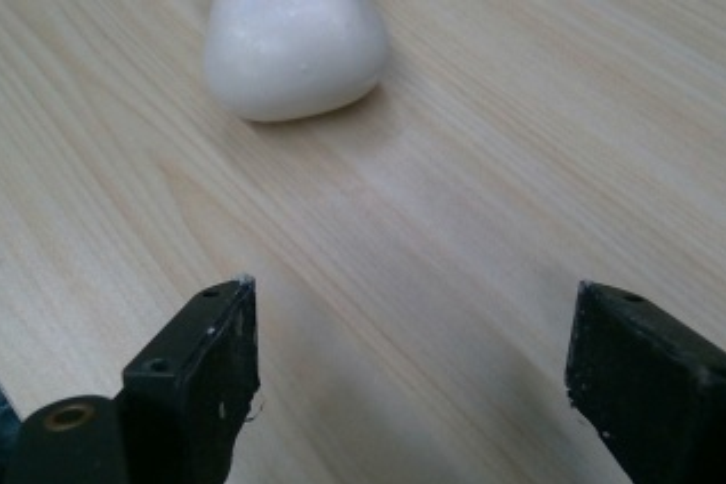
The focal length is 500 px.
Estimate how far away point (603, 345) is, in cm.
8.6
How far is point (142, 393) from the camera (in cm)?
6.5
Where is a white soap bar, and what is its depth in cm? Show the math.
Pixel: (295, 51)
Endpoints: (204, 60), (384, 60)
Apparent size = 384 − 204 = 180 px
Real size ≈ 4.8 cm
Distance from the camera = focal length × real size / apparent size = 500 × 4.8 / 180 = 13.3 cm
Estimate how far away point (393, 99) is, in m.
0.151
